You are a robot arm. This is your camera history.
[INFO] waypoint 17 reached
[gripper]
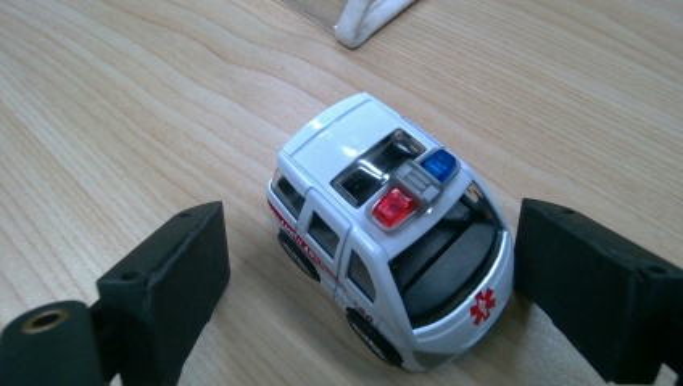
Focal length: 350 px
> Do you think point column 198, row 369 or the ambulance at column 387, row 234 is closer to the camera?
The ambulance at column 387, row 234
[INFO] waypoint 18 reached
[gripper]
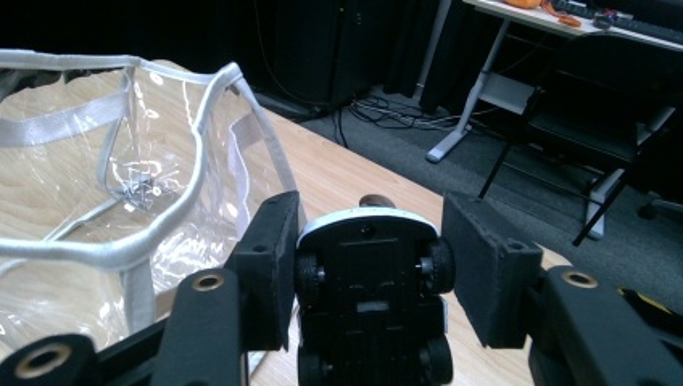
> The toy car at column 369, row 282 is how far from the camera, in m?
0.092 m
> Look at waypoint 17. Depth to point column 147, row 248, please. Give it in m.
0.066 m
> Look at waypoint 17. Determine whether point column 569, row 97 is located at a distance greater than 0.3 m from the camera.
No
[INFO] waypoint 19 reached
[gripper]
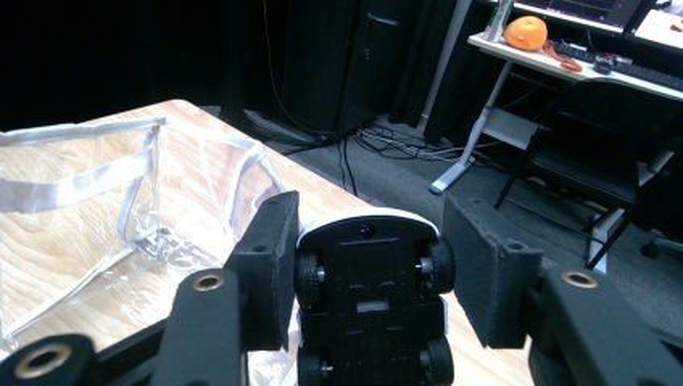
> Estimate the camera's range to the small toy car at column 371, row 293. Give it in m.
0.092 m
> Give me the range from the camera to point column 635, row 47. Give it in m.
1.390 m
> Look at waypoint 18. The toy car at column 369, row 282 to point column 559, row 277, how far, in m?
0.043 m
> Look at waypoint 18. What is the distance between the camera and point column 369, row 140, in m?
1.724 m
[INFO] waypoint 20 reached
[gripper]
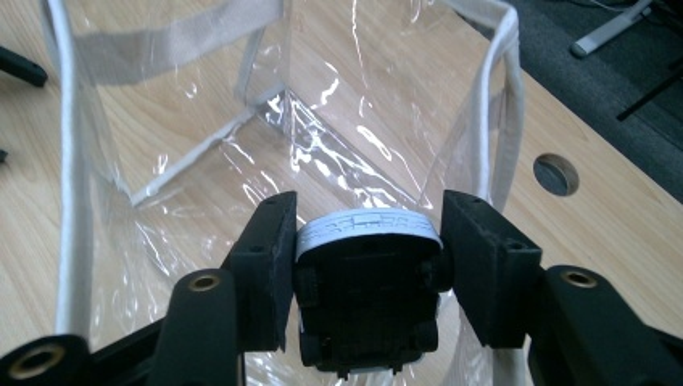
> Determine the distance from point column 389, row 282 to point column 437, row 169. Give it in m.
0.253 m
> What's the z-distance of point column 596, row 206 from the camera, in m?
0.339 m
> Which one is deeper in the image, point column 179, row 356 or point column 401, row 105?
Point column 401, row 105
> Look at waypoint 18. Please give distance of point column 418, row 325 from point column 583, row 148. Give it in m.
1.411 m
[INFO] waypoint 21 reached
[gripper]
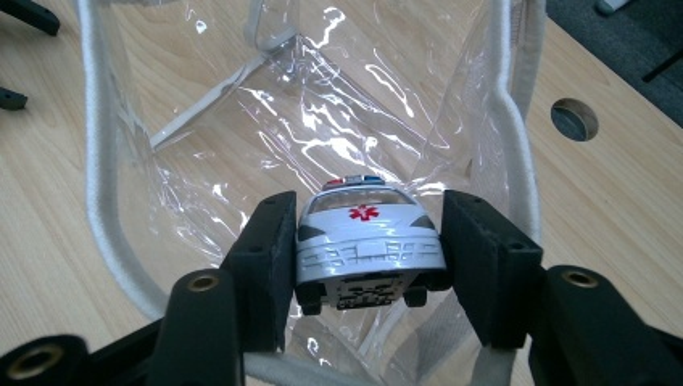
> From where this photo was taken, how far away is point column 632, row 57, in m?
1.186 m
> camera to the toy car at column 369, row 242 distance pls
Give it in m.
0.089 m
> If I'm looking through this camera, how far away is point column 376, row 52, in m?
0.343 m
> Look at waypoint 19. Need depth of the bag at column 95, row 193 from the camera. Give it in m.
0.328 m
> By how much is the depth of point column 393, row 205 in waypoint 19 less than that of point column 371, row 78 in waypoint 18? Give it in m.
0.420 m
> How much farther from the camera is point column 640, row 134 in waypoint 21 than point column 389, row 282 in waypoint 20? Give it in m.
0.246 m
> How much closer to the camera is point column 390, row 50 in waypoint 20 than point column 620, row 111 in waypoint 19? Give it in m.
0.713 m
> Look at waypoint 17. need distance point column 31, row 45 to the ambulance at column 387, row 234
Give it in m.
0.174 m
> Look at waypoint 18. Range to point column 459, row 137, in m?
1.815 m
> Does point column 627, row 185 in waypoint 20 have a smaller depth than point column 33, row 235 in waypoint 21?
No
